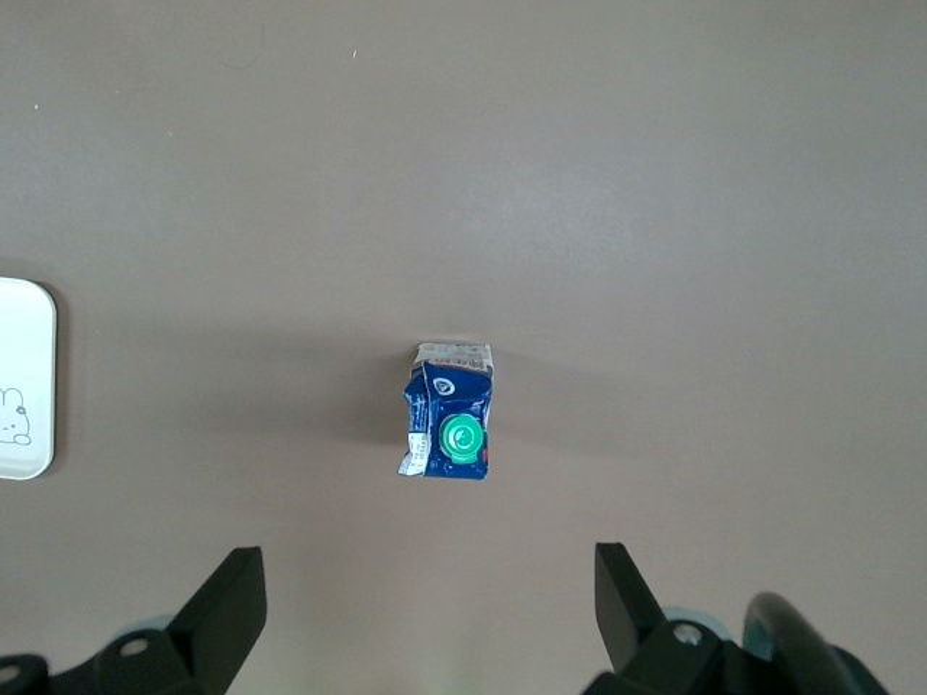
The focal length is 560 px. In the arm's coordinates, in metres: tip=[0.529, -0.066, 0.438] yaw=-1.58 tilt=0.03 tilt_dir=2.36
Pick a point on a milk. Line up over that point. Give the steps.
Milk: at (448, 414)
Where the gripper would land: (456, 380)
Offset right in the picture ~ -0.006 m
Offset up in the picture ~ -0.022 m
Picture right, in the arm's axes = (cos(yaw), sin(yaw)) = (cos(-1.58), sin(-1.58)) = (-0.009, -1.000)
Picture up, in the arm's axes = (-sin(yaw), cos(yaw)) = (1.000, -0.009)
Move = offset right * picture right + offset up * picture up = -0.006 * (-0.009, -1.000) + (-0.022) * (1.000, -0.009) = (-0.022, 0.006) m
New position = tip + move = (0.529, -0.066) + (-0.022, 0.006) = (0.507, -0.060) m
Distance to move = sqrt((-0.022)**2 + 0.006**2) = 0.023 m
Lined up before the move (within 0.02 m)? 0.023 >= 0.02, so no
